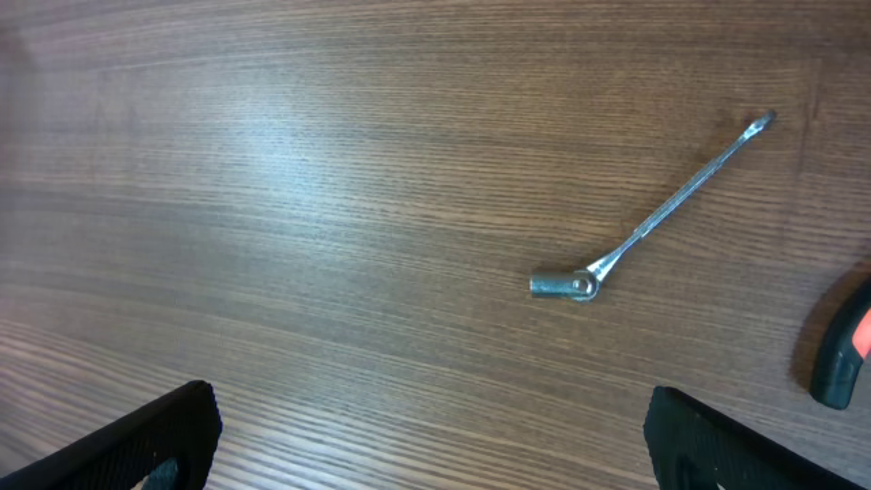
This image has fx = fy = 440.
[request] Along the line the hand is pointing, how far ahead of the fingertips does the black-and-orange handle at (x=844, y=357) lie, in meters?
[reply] 0.087 m
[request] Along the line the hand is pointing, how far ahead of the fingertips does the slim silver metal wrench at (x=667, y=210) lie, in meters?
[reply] 0.141 m
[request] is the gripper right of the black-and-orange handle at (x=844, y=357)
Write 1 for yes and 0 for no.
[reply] 0
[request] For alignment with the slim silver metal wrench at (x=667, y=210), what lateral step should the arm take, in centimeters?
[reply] right by 12.0 cm
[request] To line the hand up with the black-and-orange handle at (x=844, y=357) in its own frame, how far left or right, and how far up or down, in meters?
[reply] right by 0.184 m, down by 0.057 m
